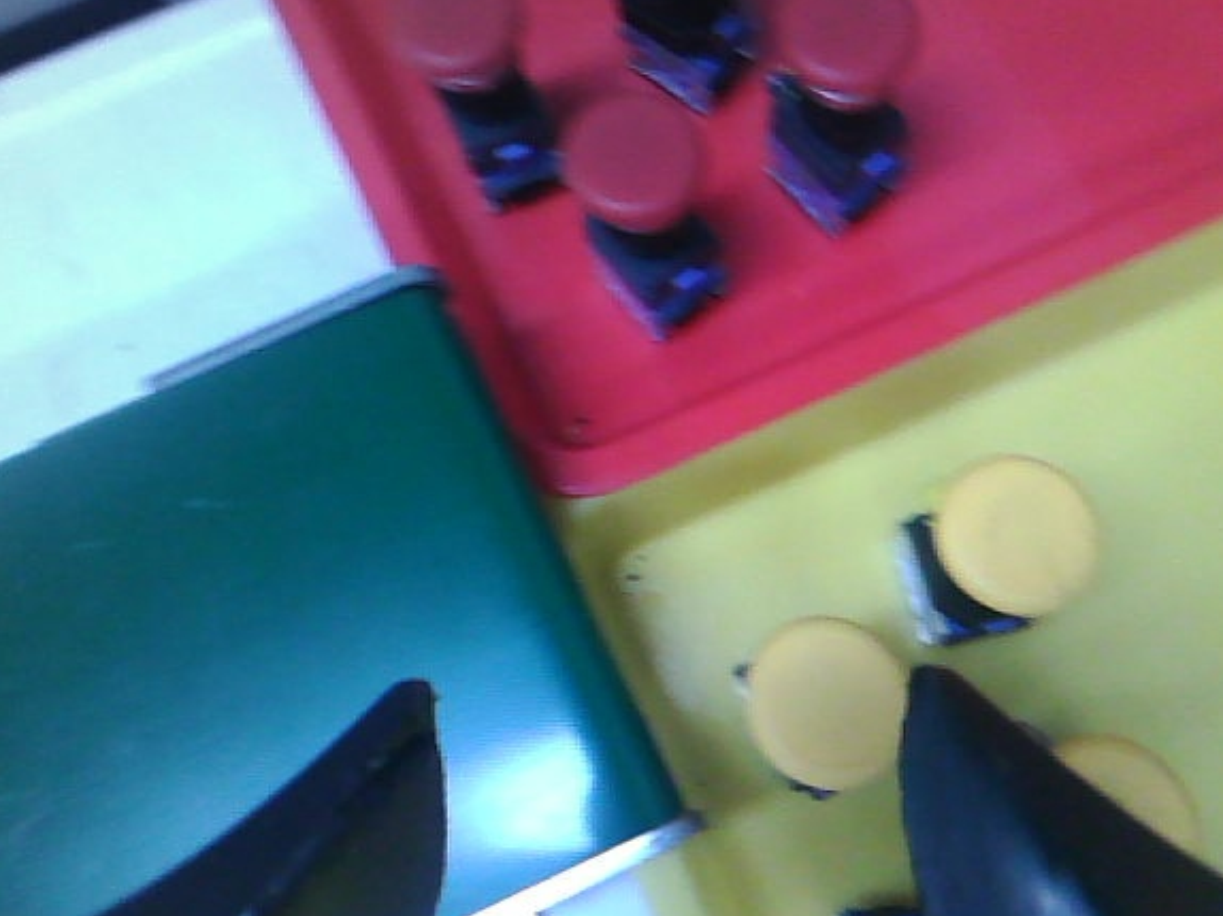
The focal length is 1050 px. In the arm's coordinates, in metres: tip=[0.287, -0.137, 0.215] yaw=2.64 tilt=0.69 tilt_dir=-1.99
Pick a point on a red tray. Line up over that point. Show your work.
Red tray: pixel (1057, 177)
Spot straight below the gripper: (738, 798)
Offset right in the picture ~ 0.114 m
Offset up in the picture ~ 0.196 m
Picture right, in the arm's axes = (cos(yaw), sin(yaw)) = (cos(2.64), sin(2.64)) = (-0.877, 0.481)
Picture up, in the arm's axes = (-sin(yaw), cos(yaw)) = (-0.481, -0.877)
Move = offset right * picture right + offset up * picture up = 0.114 * (-0.877, 0.481) + 0.196 * (-0.481, -0.877) = (-0.194, -0.117) m
Target = tip + move = (0.287, -0.137) + (-0.194, -0.117) = (0.093, -0.254) m
Distance to move = sqrt((-0.194)**2 + (-0.117)**2) = 0.227 m
Lined up to begin with (within 0.02 m)? 0.227 >= 0.02, so no
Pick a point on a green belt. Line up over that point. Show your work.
Green belt: pixel (250, 601)
Spot straight below the gripper: (738, 798)
Offset right in the picture ~ -0.115 m
Offset up in the picture ~ 0.046 m
Picture right, in the arm's axes = (cos(yaw), sin(yaw)) = (cos(2.64), sin(2.64)) = (-0.877, 0.481)
Picture up, in the arm's axes = (-sin(yaw), cos(yaw)) = (-0.481, -0.877)
Move = offset right * picture right + offset up * picture up = -0.115 * (-0.877, 0.481) + 0.046 * (-0.481, -0.877) = (0.079, -0.096) m
Target = tip + move = (0.287, -0.137) + (0.079, -0.096) = (0.366, -0.233) m
Distance to move = sqrt(0.079**2 + (-0.096)**2) = 0.124 m
Lined up to begin with (within 0.02 m)? 0.124 >= 0.02, so no
